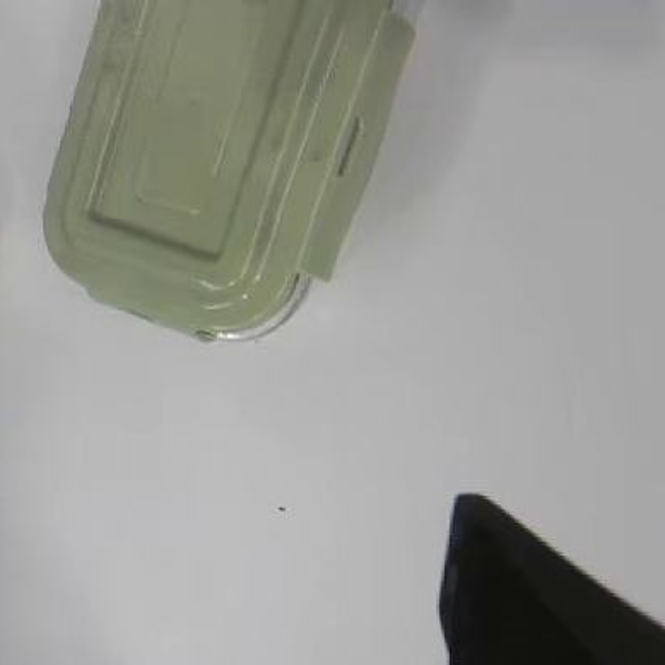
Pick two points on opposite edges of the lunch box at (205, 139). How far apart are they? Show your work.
Real size ≈ 10.6 cm
Opposite edges: (74, 101), (366, 186)
Size in the image = √((366 - 74)² + (186 - 101)²) = 304 px
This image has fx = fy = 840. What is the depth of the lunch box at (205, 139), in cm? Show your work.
Distance = focal length × real size / size in the image = 840 × 10.6 / 304 = 29.3 cm
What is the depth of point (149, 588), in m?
0.35
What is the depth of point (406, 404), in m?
0.30
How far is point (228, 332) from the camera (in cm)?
27.5
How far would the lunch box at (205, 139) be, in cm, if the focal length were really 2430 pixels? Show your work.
Distance = focal length × real size / size in the image = 2430 × 10.6 / 304 = 84.7 cm
